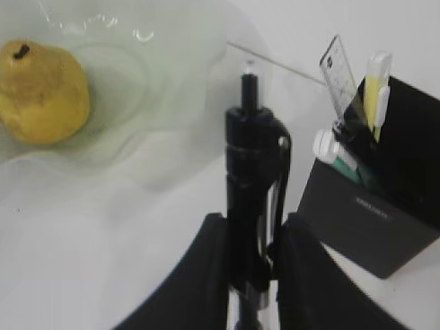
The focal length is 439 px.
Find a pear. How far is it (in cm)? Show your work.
Position in the image: (38, 92)
Edge pixels: (26, 142), (50, 46)
Apparent span = sqrt((50 - 26)^2 + (142 - 46)^2) = 99 px
Actual span: about 7.0 cm
Depth = focal length * actual span / apparent span = 439 * 7.0 / 99 = 31.0 cm
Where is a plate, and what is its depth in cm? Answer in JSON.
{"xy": [147, 35], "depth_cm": 39.4}
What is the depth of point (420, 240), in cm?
23.2
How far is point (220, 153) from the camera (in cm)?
34.7
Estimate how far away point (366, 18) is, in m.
0.425
